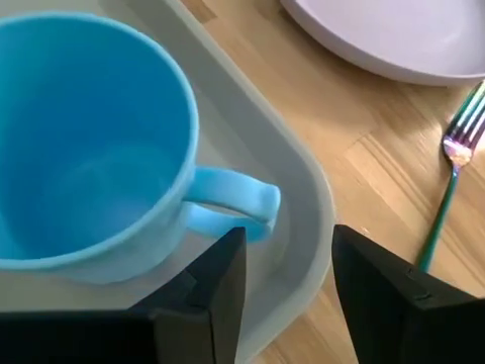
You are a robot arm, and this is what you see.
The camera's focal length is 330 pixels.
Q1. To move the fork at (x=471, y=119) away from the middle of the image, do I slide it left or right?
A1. right

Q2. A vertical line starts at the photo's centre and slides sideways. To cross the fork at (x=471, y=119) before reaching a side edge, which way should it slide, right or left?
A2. right

